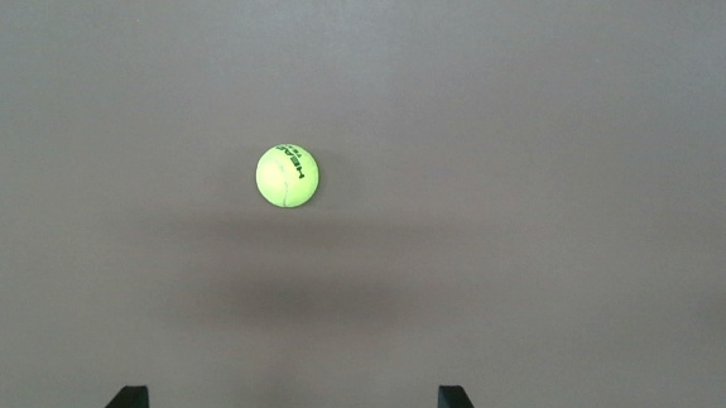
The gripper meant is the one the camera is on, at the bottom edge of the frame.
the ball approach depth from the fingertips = 34 cm
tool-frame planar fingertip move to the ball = left by 3 cm and up by 7 cm
